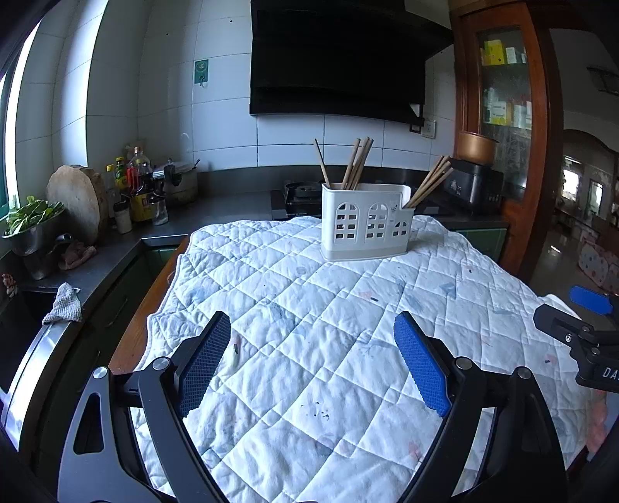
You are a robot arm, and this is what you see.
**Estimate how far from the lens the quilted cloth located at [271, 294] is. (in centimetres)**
Roughly 37.4 centimetres from the viewpoint.

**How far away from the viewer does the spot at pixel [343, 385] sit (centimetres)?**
Depth: 22.5 centimetres.

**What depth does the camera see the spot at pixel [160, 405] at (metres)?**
The spot at pixel [160, 405] sits about 0.048 metres away.

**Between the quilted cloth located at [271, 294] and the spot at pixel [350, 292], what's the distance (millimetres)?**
Approximately 129 millimetres.

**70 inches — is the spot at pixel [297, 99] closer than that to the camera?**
Yep

